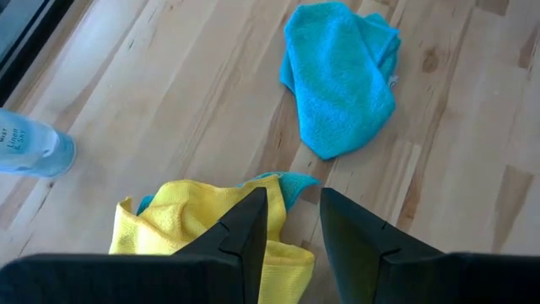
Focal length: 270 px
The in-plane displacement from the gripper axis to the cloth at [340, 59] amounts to 6.9 centimeters right and 5.1 centimeters up.
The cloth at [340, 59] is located 25.5 centimeters from the end effector's fingertips.
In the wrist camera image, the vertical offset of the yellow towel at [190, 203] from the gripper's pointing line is 7.3 centimeters down.
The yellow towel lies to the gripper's left.
